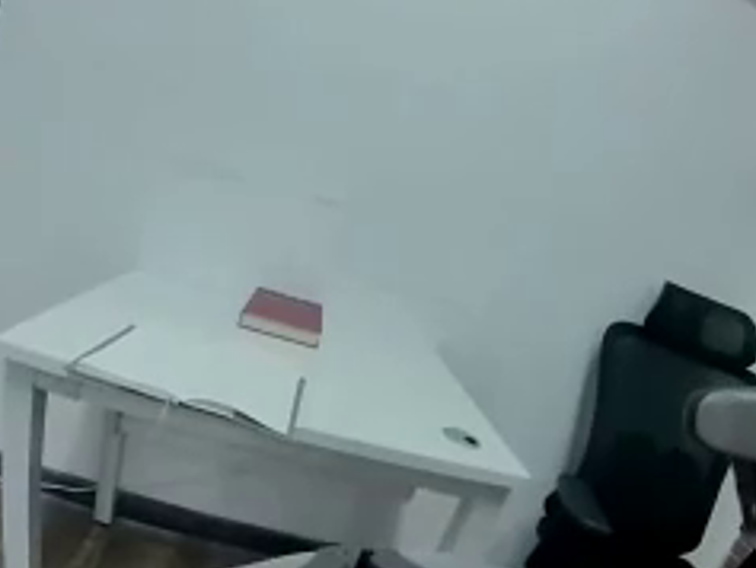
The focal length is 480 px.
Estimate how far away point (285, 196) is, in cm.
111.9
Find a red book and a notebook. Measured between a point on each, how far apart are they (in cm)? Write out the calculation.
Red book: pixel (282, 317), depth ~ 99.1 cm
Notebook: pixel (186, 368), depth ~ 67.6 cm
Difference across the image ~ 12.5 cm
Depth difference = 99.1 - 67.6 = 31.5 cm
Total distance = sqrt(difference across the image**2 + depth difference**2) = sqrt(12.5**2 + 31.5**2) = 33.9 cm
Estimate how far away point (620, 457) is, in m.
1.185
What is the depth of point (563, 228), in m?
1.187
